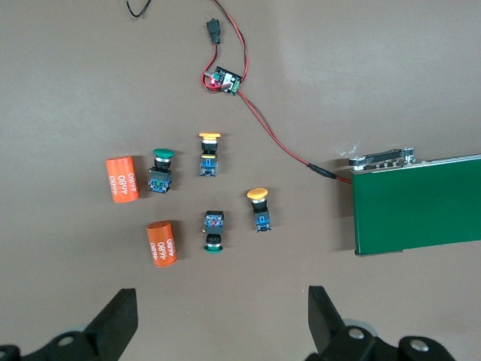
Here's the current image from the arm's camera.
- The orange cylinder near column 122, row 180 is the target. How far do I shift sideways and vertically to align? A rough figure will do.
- 208 mm to the left; 37 mm up
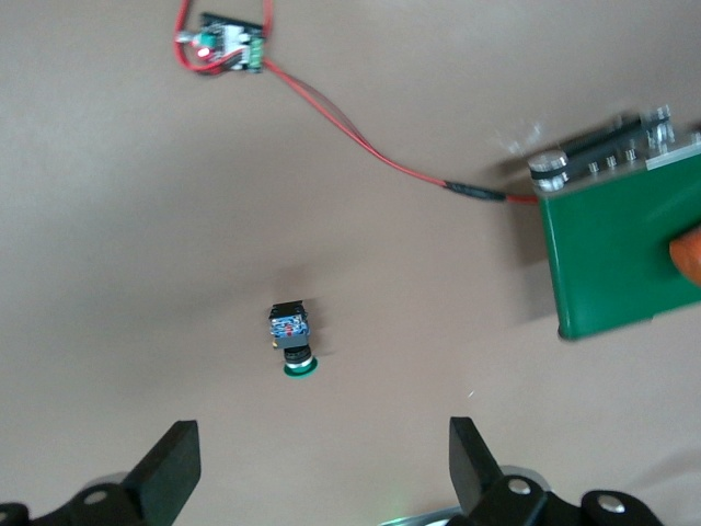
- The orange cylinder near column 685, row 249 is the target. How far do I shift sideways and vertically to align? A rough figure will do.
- 282 mm to the right; 61 mm up
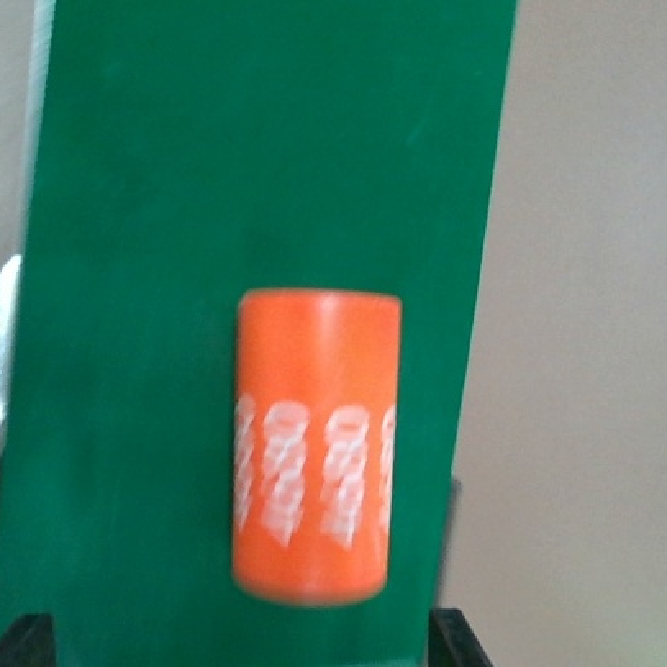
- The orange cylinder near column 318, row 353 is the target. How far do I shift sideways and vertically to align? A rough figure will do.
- 19 mm to the right; 70 mm up
